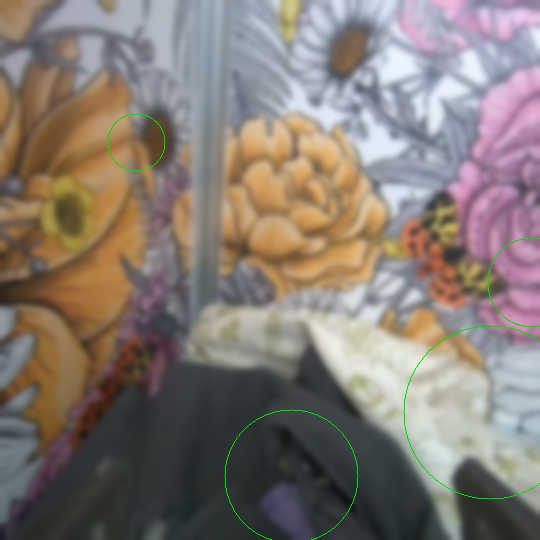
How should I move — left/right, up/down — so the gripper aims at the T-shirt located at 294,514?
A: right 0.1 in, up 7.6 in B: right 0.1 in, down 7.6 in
B
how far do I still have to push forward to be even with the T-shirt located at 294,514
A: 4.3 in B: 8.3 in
A
